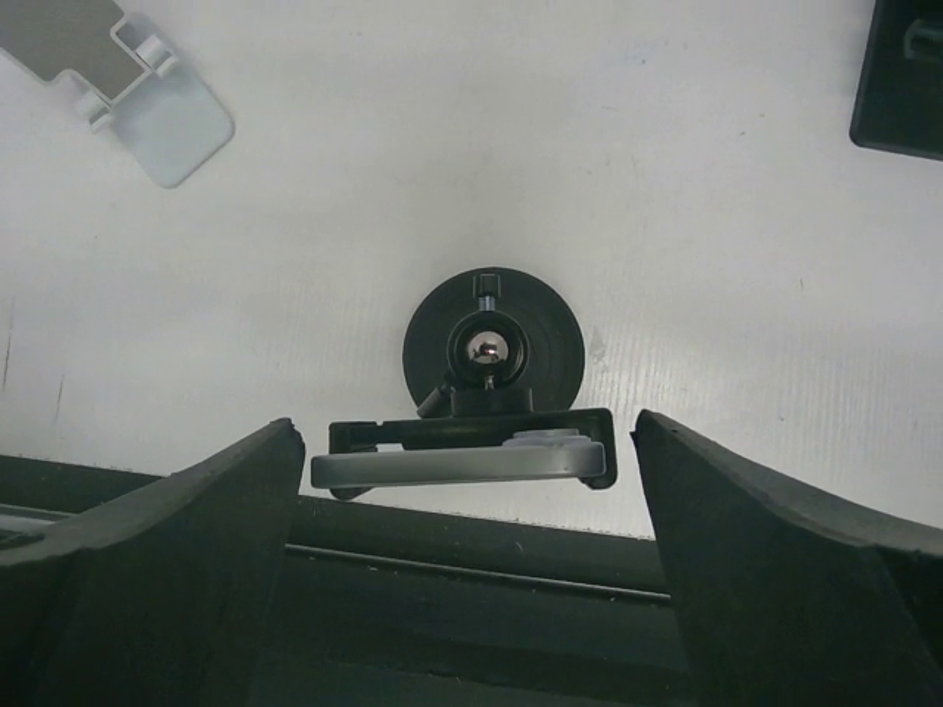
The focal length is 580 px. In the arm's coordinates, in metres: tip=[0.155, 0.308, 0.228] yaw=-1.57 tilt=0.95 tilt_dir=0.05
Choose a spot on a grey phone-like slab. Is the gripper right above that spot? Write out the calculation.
Grey phone-like slab: at (457, 464)
Going straight down, the gripper lands at: (474, 425)
Error right in the image ≈ -0.002 m
Error up in the image ≈ -0.008 m
Image right, in the arm's axes = (cos(yaw), sin(yaw)) = (cos(-1.57), sin(-1.57)) = (0.001, -1.000)
Image up, in the arm's axes = (-sin(yaw), cos(yaw)) = (1.000, 0.001)
Move = error right × image right + error up × image up = -0.002 × (0.001, -1.000) + (-0.008) × (1.000, 0.001) = (-0.008, 0.002) m
Target = tip + move = (0.155, 0.308) + (-0.008, 0.002) = (0.147, 0.310) m
Distance to move = √((-0.008)² + 0.002²) = 0.008 m
Lined up (within 0.02 m)? 0.008 < 0.02, so yes
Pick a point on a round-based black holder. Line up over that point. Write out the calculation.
Round-based black holder: at (492, 335)
Going straight down, the gripper lands at: (474, 425)
Error right in the image ≈ 0.004 m
Error up in the image ≈ 0.029 m
Image right, in the arm's axes = (cos(yaw), sin(yaw)) = (cos(-1.57), sin(-1.57)) = (0.001, -1.000)
Image up, in the arm's axes = (-sin(yaw), cos(yaw)) = (1.000, 0.001)
Move = error right × image right + error up × image up = 0.004 × (0.001, -1.000) + 0.029 × (1.000, 0.001) = (0.029, -0.004) m
Target = tip + move = (0.155, 0.308) + (0.029, -0.004) = (0.184, 0.304) m
Distance to move = √(0.029² + (-0.004)²) = 0.029 m
Lined up already (within 0.02 m)? 0.029 ≥ 0.02, so no
